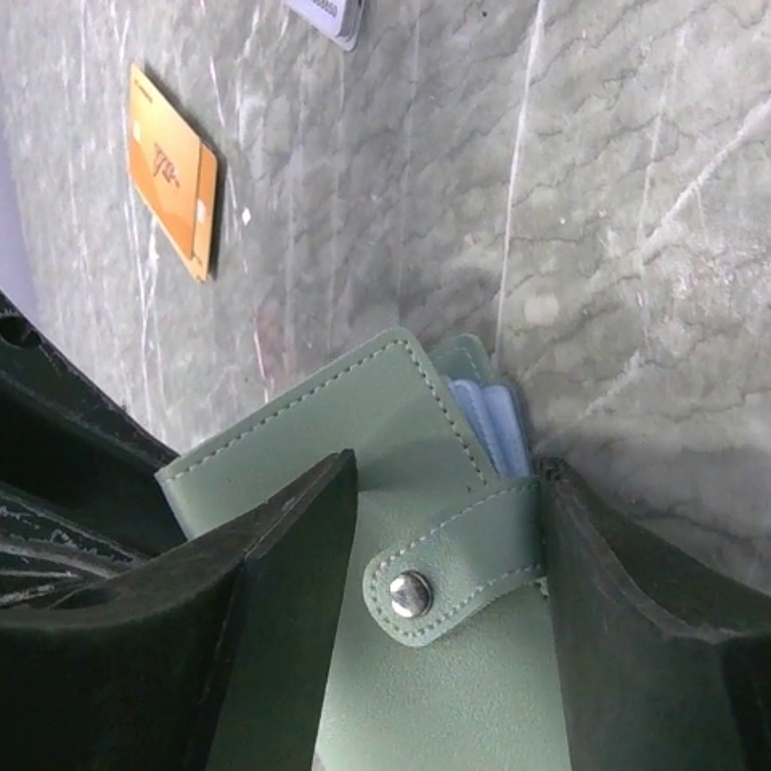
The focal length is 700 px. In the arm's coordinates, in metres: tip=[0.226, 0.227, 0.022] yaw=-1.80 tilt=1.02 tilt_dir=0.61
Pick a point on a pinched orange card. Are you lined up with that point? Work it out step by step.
Pinched orange card: at (174, 164)
Going straight down, the gripper lands at: (446, 469)
Offset right in the image ≈ -0.205 m
Offset up in the image ≈ 0.069 m
Image right, in the arm's axes = (cos(yaw), sin(yaw)) = (cos(-1.80), sin(-1.80)) = (-0.227, -0.974)
Image up, in the arm's axes = (-sin(yaw), cos(yaw)) = (0.974, -0.227)
Move = offset right × image right + offset up × image up = -0.205 × (-0.227, -0.974) + 0.069 × (0.974, -0.227) = (0.114, 0.184) m
Target = tip + move = (0.226, 0.227) + (0.114, 0.184) = (0.340, 0.411) m
Distance to move = √(0.114² + 0.184²) = 0.216 m
Lined up (within 0.02 m)? 0.216 ≥ 0.02, so no
